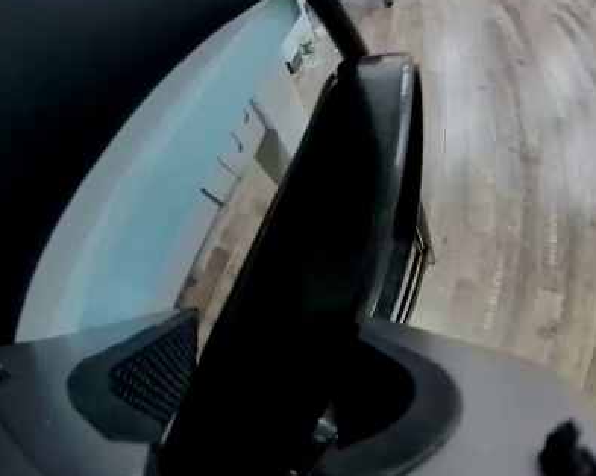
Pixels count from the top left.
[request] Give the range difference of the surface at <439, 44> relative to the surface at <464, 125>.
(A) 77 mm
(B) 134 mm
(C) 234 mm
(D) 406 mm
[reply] B
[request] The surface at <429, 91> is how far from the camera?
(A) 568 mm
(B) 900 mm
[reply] B
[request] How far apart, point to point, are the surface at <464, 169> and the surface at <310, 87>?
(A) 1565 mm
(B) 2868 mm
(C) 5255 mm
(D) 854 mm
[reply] D
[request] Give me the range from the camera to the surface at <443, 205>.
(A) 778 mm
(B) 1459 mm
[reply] A
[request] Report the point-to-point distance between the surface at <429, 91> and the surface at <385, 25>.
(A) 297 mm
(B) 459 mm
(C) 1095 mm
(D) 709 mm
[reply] D
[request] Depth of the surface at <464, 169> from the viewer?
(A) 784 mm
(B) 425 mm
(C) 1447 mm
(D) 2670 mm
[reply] A
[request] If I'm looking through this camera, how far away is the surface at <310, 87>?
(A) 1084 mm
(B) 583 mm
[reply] A
